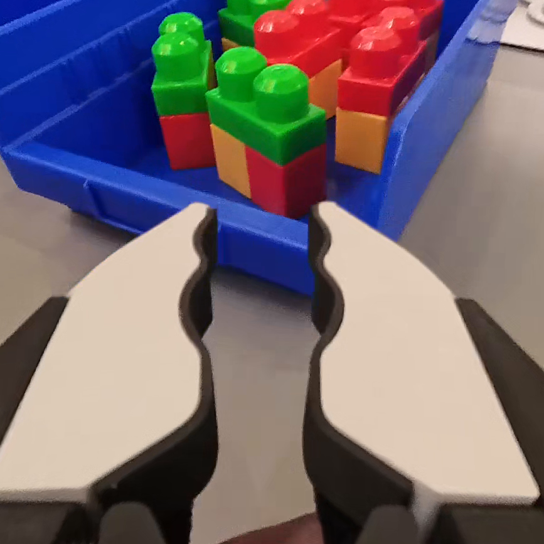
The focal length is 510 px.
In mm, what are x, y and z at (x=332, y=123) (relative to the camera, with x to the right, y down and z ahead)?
(42, -105, 344)

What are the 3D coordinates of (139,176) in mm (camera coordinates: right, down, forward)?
(-61, -46, 229)

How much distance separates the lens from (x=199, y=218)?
0.381ft

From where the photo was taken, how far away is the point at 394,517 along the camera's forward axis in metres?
0.061

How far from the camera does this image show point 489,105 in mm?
356

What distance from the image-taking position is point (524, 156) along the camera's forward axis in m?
0.312

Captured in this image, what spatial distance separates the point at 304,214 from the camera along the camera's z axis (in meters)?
0.283

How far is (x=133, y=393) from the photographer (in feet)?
0.249

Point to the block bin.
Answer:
(432, 166)

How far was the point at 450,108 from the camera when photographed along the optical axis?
256 mm

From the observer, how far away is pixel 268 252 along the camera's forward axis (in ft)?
0.665
